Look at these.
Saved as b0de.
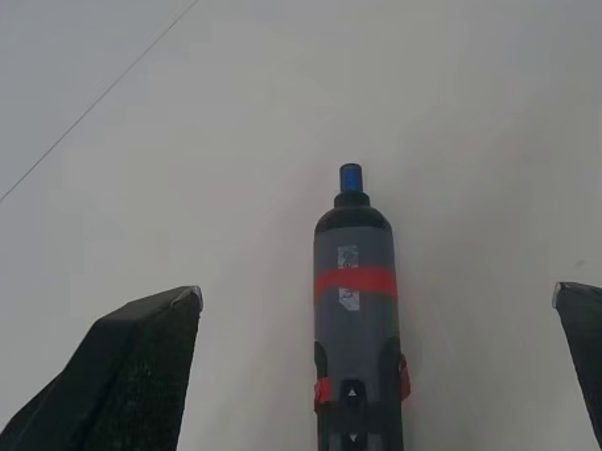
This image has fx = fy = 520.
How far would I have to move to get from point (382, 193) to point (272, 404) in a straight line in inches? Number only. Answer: 3.7
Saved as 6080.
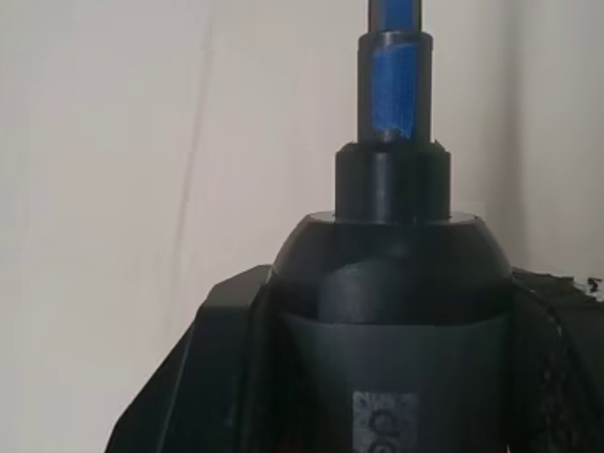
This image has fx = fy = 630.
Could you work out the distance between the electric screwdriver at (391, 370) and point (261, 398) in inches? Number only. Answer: 0.6
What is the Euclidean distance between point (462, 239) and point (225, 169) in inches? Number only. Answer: 4.9
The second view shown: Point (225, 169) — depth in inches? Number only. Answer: 7.7
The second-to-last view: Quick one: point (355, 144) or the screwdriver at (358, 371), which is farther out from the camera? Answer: point (355, 144)
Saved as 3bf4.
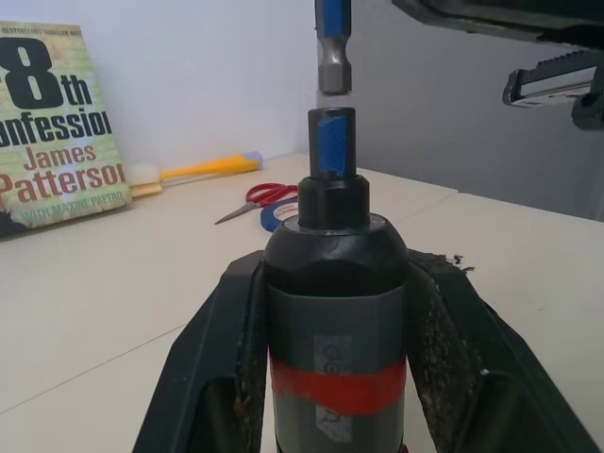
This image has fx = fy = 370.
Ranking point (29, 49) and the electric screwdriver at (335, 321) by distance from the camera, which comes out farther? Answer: point (29, 49)
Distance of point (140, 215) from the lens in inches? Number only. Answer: 18.9
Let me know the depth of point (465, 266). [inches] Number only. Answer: 13.3
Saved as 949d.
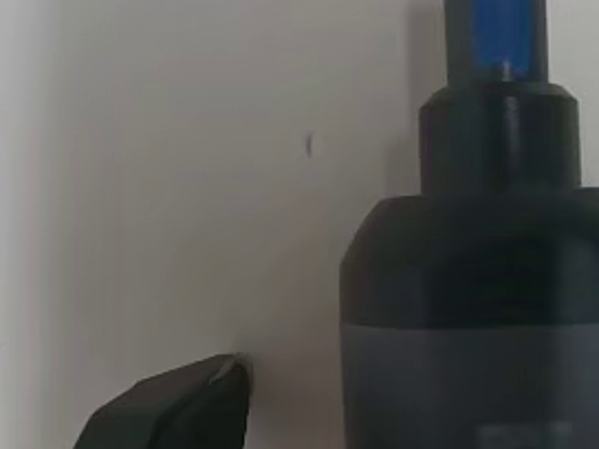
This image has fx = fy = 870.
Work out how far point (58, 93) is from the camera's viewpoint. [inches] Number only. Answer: 4.3
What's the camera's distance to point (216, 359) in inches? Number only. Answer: 4.0
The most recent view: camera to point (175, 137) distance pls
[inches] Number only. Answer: 4.2
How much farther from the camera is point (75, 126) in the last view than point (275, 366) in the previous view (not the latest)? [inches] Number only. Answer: 0.8
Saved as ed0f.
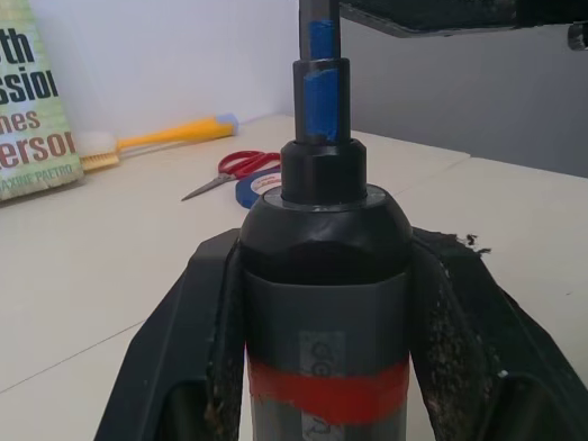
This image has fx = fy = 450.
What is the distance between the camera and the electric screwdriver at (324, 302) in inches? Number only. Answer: 3.0
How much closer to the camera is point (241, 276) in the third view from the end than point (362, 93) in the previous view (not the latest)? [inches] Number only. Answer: 1.0
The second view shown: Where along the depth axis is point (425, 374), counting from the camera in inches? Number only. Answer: 3.0
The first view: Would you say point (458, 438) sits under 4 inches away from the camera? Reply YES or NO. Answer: NO
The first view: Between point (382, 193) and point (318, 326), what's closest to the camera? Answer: point (318, 326)
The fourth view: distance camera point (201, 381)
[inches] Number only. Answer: 3.5
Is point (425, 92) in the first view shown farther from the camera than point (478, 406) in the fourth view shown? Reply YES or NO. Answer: YES
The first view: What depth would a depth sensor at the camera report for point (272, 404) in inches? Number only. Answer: 7.1
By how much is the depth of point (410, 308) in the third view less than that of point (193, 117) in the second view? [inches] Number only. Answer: 5.3
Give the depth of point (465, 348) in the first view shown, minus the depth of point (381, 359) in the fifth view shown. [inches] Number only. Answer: 3.7
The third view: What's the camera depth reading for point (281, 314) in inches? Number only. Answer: 3.2
